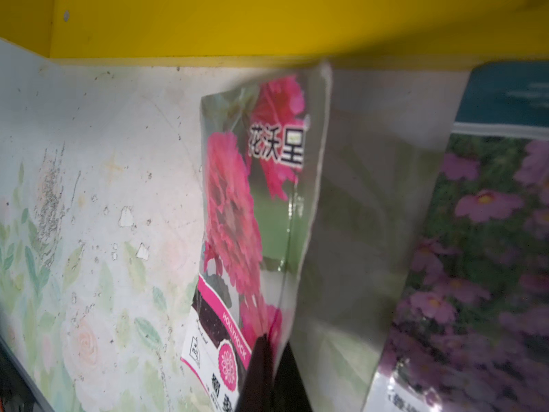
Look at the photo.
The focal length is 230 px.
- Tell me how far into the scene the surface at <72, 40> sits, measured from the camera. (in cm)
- 21.7 centimeters
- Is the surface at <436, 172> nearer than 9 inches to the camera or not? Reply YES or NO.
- YES
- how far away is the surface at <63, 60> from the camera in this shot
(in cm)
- 23.2 centimeters
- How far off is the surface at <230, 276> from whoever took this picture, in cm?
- 12.0 centimeters
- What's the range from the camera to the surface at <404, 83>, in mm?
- 107 millimeters
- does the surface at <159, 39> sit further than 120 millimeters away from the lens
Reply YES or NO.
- YES
